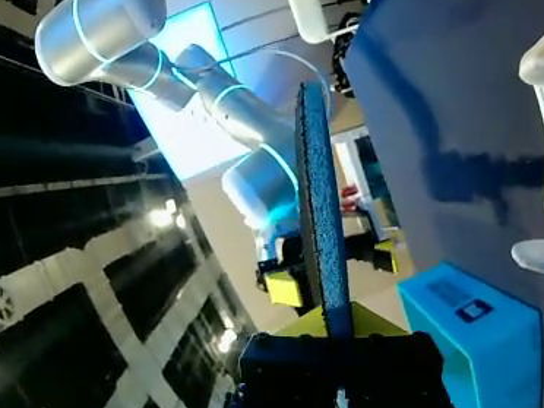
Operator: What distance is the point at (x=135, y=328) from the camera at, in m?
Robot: 4.361 m
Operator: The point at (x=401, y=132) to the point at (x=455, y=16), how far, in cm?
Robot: 38.6 cm
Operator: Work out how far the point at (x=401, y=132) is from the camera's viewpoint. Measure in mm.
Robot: 676 mm
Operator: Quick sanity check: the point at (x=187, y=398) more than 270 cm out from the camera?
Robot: yep
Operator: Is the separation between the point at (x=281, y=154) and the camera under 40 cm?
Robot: nope
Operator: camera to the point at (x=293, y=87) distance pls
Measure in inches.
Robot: 81.6 in
